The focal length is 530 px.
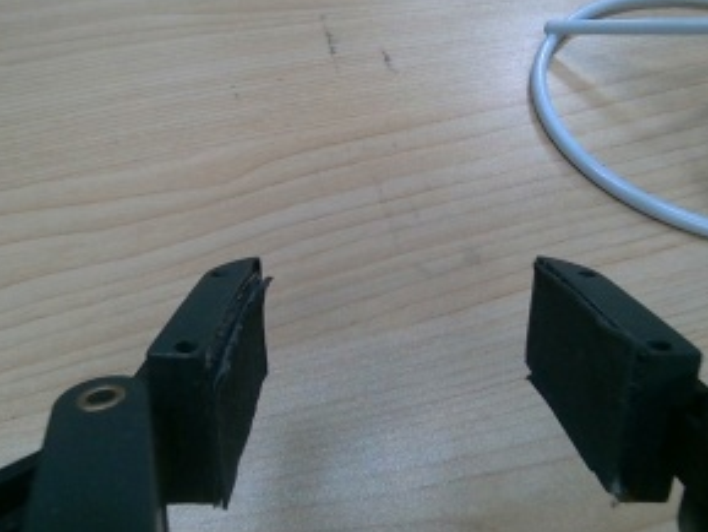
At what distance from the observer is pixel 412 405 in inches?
5.51

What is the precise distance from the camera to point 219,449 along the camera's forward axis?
0.236 feet

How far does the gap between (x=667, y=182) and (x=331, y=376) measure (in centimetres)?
13.0

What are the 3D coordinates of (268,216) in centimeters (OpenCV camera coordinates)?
(-2.8, -1.6, 17.6)

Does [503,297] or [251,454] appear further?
[503,297]

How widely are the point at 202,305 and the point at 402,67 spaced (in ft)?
0.543

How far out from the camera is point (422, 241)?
0.169 meters

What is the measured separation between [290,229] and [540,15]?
0.505ft

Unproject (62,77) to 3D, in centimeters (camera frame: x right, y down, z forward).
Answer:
(-12.2, -7.9, 21.9)

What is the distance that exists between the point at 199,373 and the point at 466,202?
12.8 centimetres

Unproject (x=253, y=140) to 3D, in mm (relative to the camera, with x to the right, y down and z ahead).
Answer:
(-37, -46, 195)

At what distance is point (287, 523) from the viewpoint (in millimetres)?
125

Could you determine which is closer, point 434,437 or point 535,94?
point 434,437

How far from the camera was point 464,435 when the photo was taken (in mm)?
135

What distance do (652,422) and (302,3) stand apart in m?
0.231

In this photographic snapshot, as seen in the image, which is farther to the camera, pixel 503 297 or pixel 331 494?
pixel 503 297

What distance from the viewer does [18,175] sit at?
18.9 cm

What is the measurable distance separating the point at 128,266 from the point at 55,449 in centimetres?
11.6

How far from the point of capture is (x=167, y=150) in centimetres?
19.4

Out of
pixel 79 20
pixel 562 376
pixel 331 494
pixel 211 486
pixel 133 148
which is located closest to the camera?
pixel 211 486

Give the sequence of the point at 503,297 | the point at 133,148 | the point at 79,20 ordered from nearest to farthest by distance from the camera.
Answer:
the point at 503,297, the point at 133,148, the point at 79,20

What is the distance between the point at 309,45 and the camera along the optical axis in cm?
22.6

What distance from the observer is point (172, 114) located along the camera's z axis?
0.205m
